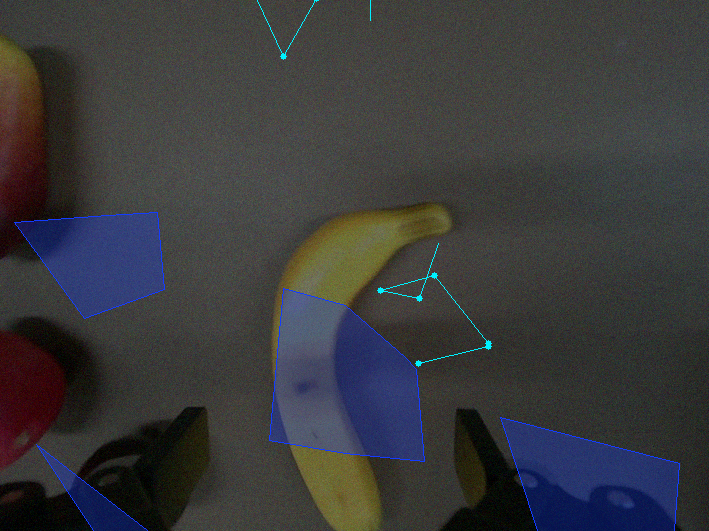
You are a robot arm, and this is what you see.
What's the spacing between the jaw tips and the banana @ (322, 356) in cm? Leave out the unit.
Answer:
5.4
